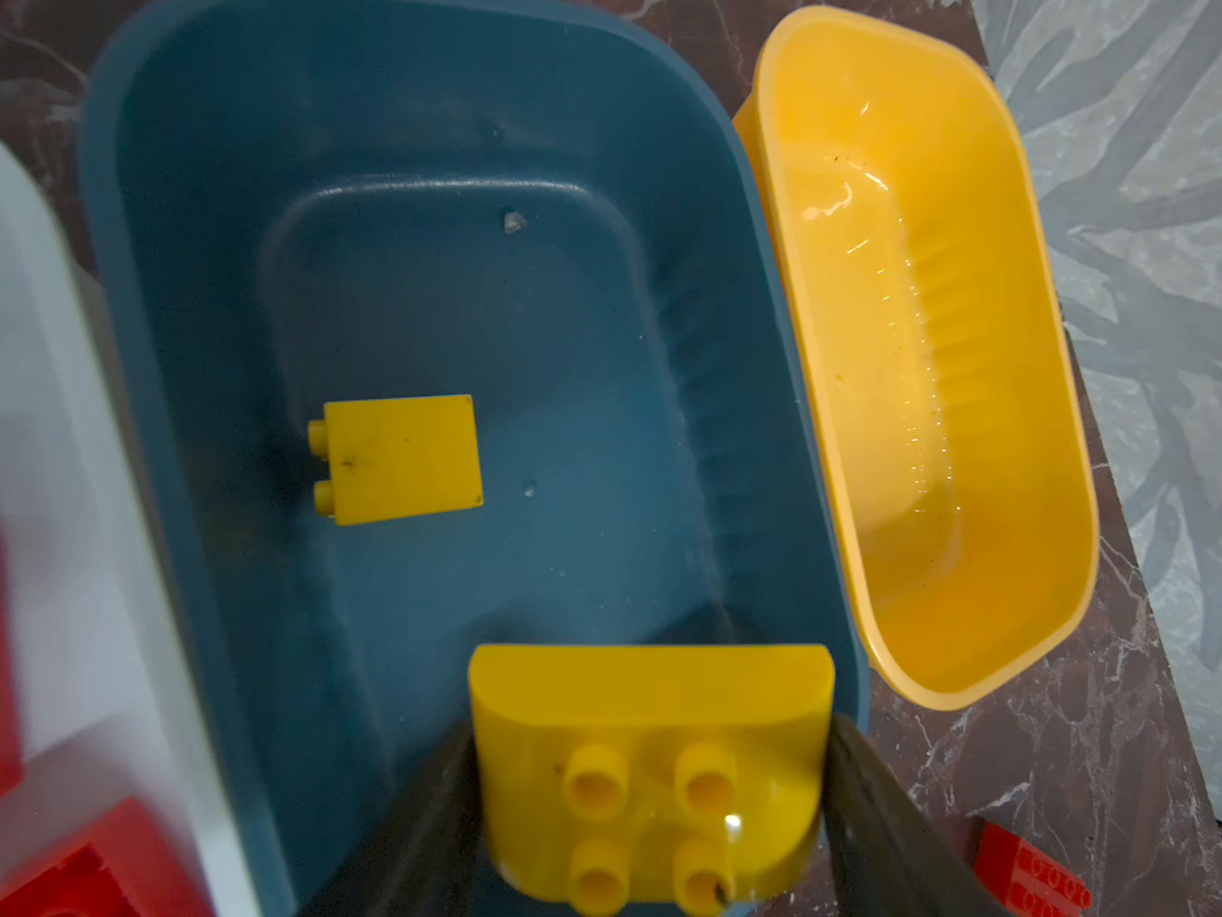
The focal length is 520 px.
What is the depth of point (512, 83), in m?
0.16
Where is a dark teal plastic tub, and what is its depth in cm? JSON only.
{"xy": [557, 318], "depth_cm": 20.1}
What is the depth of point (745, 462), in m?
0.20
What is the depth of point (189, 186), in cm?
12.3
